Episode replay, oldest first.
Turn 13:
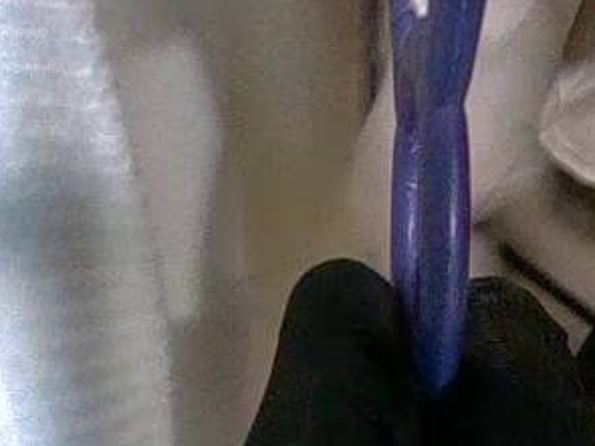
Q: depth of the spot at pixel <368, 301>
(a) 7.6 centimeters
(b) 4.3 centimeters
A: (a)
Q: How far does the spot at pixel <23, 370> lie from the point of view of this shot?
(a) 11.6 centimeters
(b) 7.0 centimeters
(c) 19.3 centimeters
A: (b)
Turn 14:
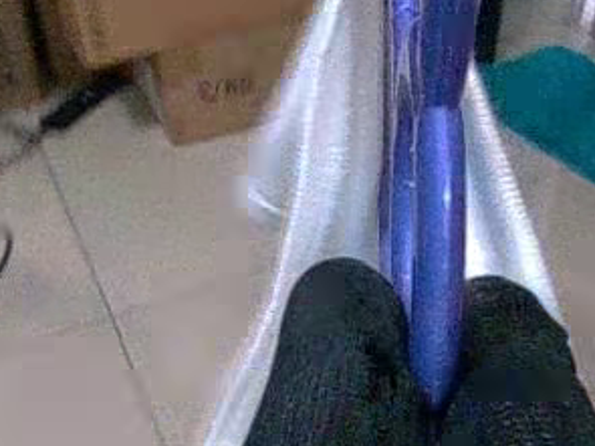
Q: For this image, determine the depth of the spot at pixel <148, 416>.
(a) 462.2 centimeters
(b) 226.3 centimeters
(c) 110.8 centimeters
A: (c)
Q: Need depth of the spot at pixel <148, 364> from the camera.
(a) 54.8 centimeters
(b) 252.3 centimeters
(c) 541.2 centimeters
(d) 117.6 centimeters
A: (d)
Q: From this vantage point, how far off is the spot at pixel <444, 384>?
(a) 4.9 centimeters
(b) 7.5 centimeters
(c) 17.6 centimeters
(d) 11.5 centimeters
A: (b)
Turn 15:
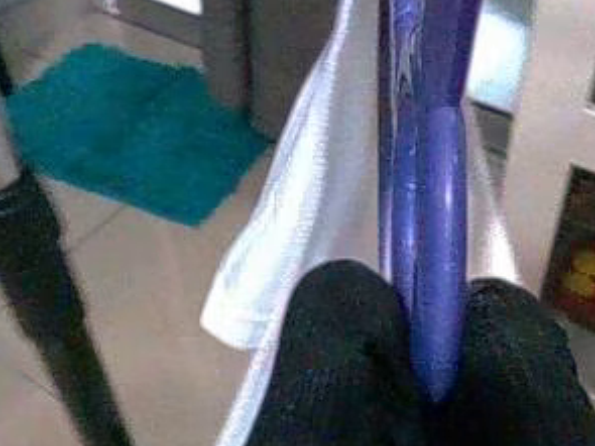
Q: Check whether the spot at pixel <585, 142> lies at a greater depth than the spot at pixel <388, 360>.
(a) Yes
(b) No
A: (a)
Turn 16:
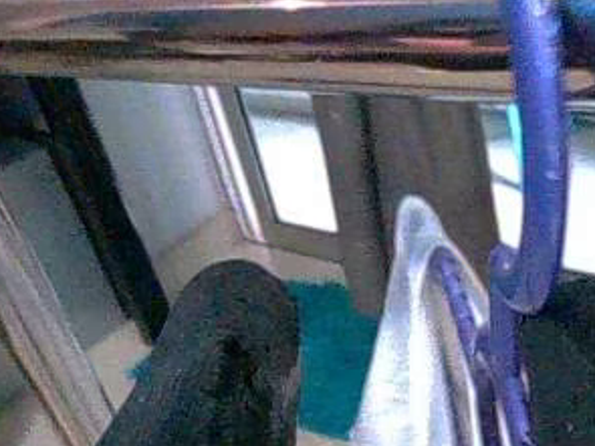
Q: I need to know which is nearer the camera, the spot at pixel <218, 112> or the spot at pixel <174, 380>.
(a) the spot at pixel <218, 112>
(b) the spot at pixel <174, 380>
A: (b)
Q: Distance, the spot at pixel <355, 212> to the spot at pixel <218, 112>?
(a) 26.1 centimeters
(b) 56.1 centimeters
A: (b)
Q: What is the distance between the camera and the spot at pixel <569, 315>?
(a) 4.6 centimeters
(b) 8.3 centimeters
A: (b)
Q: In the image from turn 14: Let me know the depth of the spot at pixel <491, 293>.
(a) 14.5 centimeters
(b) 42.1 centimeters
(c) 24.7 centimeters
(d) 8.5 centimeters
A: (d)
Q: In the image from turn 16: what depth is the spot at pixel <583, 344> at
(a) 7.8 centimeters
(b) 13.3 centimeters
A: (a)
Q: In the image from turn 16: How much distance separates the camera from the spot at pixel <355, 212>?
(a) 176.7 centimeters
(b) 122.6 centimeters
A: (b)
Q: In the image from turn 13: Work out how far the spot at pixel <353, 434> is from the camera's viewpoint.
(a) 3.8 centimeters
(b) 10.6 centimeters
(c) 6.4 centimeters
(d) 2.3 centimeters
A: (c)
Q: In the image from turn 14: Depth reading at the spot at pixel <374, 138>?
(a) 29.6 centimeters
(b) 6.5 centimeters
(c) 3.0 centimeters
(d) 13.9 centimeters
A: (d)
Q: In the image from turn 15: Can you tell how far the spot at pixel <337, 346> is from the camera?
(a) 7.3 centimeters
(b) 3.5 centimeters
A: (a)
